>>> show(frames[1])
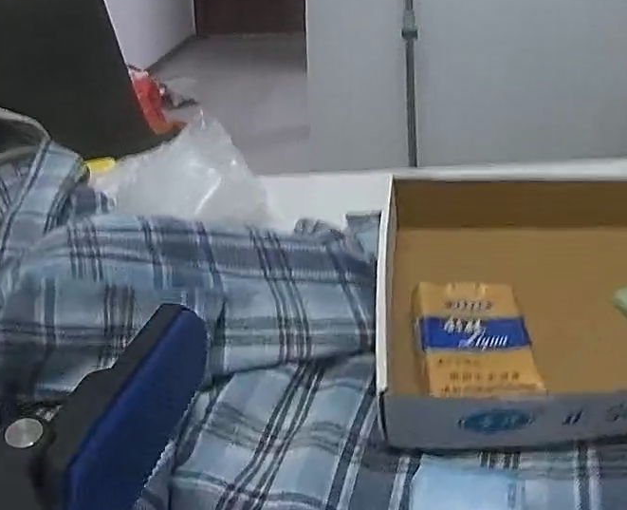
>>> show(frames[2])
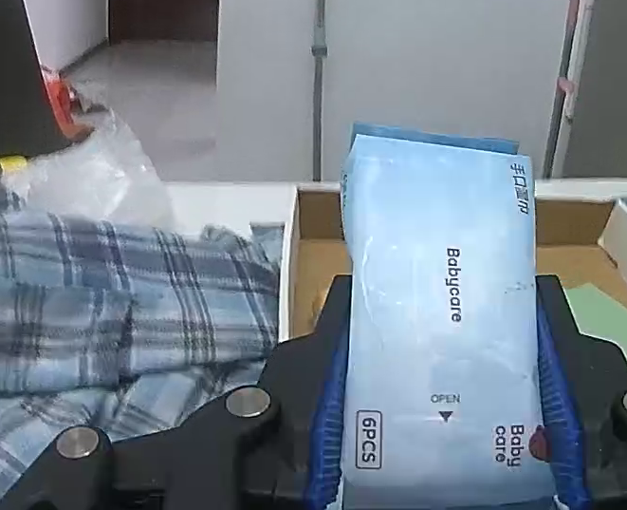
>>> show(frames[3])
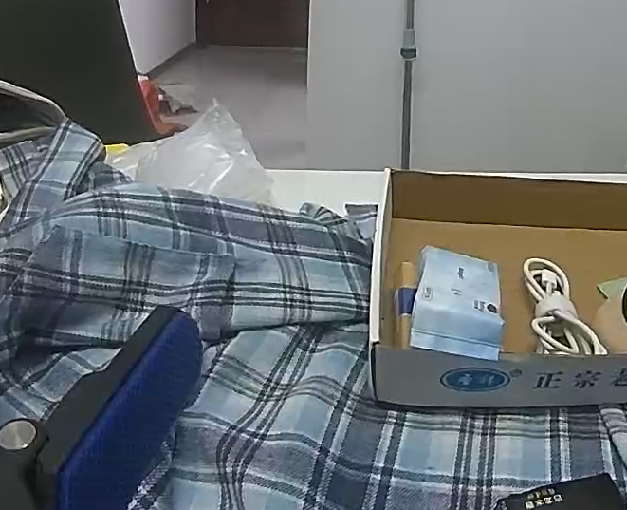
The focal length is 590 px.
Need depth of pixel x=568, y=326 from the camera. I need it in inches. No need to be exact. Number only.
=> 12
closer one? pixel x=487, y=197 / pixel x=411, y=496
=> pixel x=411, y=496
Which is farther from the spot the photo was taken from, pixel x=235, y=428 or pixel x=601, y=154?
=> pixel x=601, y=154
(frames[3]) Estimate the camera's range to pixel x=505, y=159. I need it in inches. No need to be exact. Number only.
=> 58
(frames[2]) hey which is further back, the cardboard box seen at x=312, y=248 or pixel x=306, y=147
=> pixel x=306, y=147
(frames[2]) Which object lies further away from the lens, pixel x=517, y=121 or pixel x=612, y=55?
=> pixel x=517, y=121
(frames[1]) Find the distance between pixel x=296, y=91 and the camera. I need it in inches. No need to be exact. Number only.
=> 118
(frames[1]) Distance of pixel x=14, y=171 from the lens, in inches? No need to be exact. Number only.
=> 16
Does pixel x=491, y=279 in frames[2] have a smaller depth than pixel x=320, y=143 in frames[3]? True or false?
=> True.
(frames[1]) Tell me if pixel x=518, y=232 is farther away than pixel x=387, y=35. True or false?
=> False.
